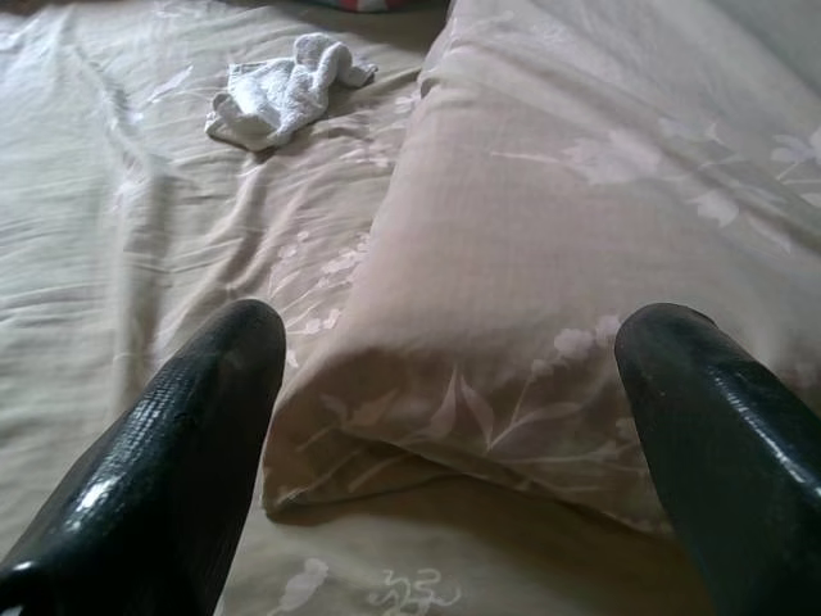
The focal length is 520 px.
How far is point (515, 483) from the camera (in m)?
0.290
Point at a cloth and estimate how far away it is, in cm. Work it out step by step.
Pixel: (275, 96)
Edges: (215, 137), (341, 42)
Size in the image = sqrt((341 - 215)**2 + (137 - 42)**2) = 158 px
Real size ~ 17.8 cm
Depth = focal length * real size / size in the image = 520 * 17.8 / 158 = 58.6 cm
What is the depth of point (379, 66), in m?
0.617
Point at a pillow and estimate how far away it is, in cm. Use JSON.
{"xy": [577, 185], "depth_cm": 29.9}
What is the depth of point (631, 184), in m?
0.290
